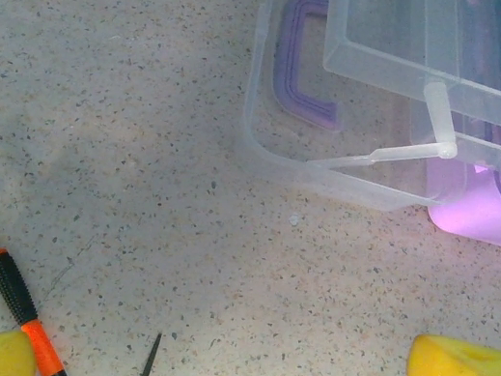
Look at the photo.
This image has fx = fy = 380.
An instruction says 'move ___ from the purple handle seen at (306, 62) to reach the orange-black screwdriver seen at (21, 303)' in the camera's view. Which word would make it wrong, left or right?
Right
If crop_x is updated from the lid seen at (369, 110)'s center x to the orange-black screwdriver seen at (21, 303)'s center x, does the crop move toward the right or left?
Left
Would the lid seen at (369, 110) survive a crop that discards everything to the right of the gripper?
No
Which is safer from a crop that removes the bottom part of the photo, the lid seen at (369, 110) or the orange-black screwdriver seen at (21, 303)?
The lid
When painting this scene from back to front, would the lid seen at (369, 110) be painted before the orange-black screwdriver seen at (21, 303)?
Yes
